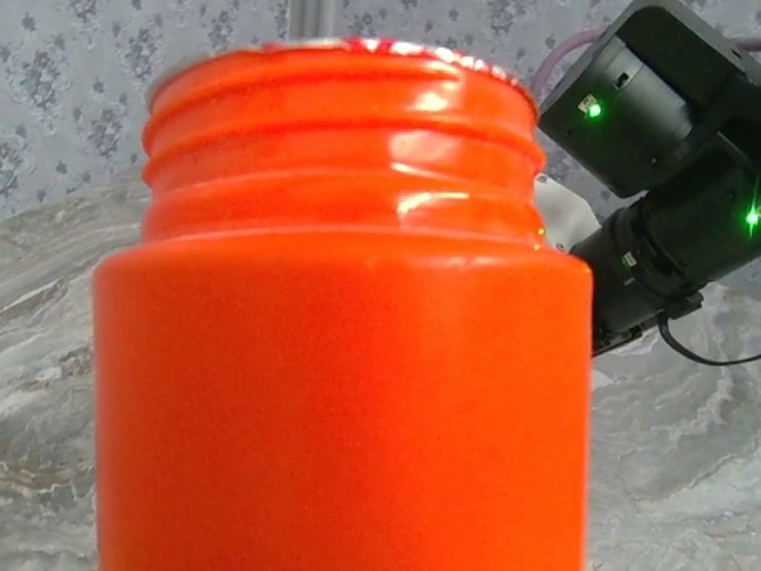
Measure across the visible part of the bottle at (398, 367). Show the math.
Actual span ≈ 4.7 cm
Edges: (97, 367), (590, 367)
Span in pixels = 590 - 97 = 493 px
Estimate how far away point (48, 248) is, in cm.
51.9
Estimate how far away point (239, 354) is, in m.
0.05
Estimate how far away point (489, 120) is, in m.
0.06
